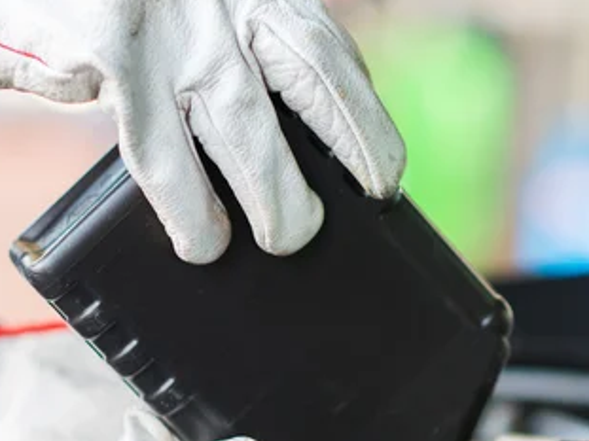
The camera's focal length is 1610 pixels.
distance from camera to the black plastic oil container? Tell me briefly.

The depth of the black plastic oil container is 0.657 m.

